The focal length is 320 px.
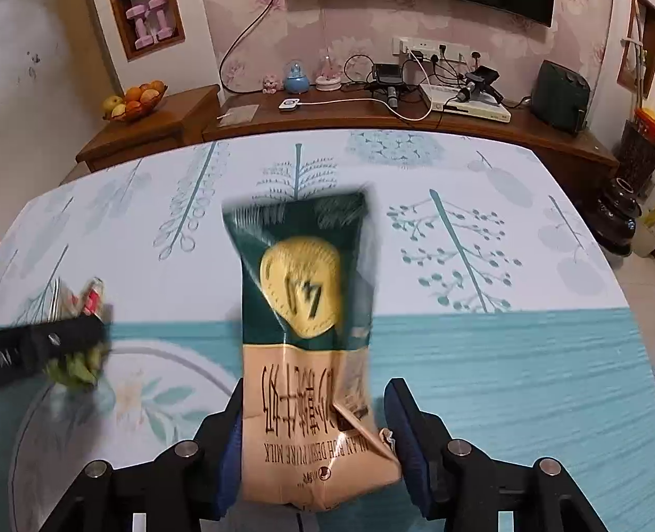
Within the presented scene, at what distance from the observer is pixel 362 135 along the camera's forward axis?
0.267 meters

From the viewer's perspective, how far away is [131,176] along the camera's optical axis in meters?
0.257

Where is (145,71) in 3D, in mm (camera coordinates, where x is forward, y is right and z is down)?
(1219, -908, -1046)

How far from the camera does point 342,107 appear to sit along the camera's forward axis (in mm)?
1132

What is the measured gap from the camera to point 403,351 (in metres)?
0.140

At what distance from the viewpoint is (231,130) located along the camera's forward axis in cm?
110.3

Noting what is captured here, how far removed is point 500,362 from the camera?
0.132 metres

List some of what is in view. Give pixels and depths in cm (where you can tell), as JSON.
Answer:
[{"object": "wrapper", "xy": [94, 297], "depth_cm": 14.4}, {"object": "fruit bowl", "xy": [134, 100], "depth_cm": 106.1}, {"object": "wooden sideboard", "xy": [359, 110], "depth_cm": 110.4}, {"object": "dark pot", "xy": [620, 203]}]

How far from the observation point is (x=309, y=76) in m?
1.339

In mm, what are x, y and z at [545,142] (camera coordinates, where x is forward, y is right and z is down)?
(1048, 910, -557)

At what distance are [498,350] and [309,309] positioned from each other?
0.323 feet

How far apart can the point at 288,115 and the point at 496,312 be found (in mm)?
1164

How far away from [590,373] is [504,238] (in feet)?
0.329

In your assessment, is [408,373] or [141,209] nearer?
[408,373]

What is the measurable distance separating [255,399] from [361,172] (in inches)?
7.16

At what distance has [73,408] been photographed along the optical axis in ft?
0.395

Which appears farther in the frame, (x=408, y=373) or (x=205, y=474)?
(x=408, y=373)

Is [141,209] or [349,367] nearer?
[349,367]
